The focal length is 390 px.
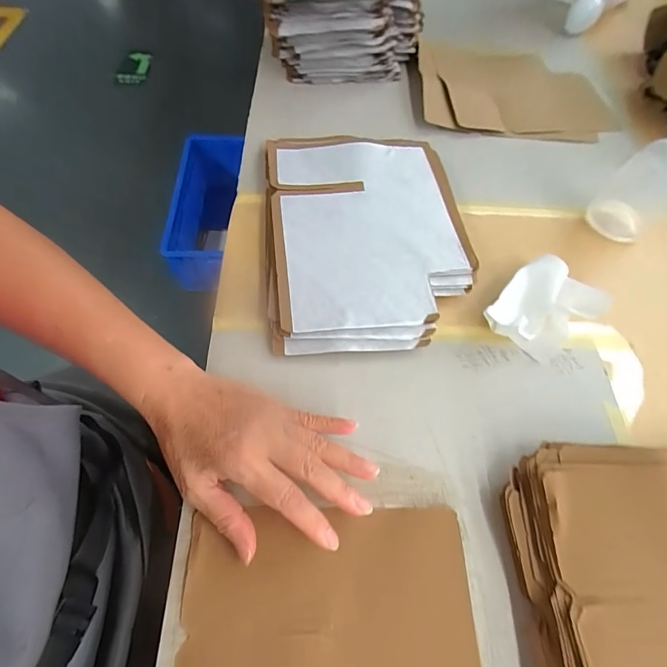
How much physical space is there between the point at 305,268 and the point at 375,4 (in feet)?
1.165

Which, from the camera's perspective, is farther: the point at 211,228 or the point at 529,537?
the point at 211,228

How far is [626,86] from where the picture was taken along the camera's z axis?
0.610 m

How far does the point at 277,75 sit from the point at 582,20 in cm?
51.6

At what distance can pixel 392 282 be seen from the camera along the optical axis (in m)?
0.366

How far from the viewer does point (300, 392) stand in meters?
0.337

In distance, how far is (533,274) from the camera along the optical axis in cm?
37.2

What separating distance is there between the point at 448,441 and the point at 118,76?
205.5 centimetres

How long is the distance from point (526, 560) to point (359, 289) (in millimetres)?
247

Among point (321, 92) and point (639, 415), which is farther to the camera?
point (321, 92)

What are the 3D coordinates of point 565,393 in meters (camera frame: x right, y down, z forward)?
(0.210, 0.055, 0.350)

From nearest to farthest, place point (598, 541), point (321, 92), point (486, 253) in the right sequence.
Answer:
point (598, 541)
point (486, 253)
point (321, 92)

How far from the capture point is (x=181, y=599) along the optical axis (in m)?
0.260

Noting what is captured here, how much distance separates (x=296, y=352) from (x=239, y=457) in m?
0.115

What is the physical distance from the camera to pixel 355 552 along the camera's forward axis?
0.283 metres

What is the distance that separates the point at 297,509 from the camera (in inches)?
10.14

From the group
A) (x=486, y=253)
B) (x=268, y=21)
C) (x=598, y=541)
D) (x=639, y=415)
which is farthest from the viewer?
(x=268, y=21)

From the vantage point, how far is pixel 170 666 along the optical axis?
0.242 metres

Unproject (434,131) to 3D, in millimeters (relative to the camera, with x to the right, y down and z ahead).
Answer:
(134, -267, 512)

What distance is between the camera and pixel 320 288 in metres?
0.365

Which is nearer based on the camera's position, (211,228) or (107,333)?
(107,333)

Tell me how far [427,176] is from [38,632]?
483 millimetres

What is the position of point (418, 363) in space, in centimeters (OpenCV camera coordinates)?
(7.7, 2.7, 34.8)
